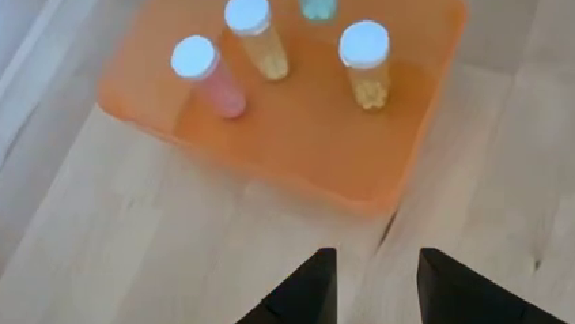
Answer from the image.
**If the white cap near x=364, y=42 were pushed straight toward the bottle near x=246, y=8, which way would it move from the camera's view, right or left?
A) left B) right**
A

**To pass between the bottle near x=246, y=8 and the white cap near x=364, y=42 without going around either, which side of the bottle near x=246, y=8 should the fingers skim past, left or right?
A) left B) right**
B

